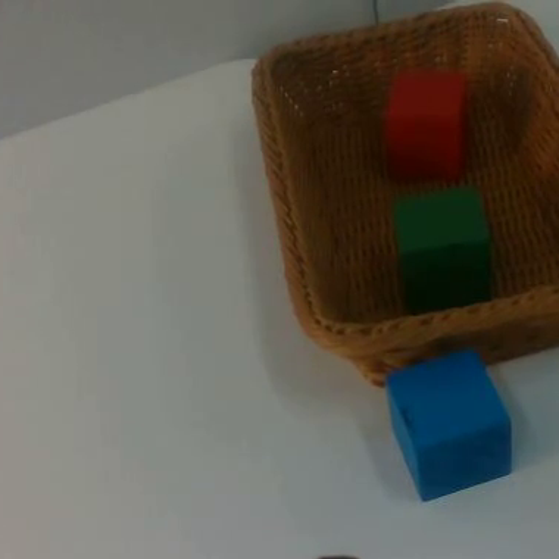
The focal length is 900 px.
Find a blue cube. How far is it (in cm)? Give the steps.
Pixel: (449, 421)
Edge pixels: (431, 361), (471, 485)
Size in pixels = sqrt((471 - 431)^2 + (485 - 361)^2) = 130 px
True size ≈ 6.6 cm
Depth = focal length * true size / size in pixels = 900 * 6.6 / 130 = 45.7 cm
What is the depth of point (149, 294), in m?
0.57
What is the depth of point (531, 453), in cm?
47.0
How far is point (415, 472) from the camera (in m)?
0.44
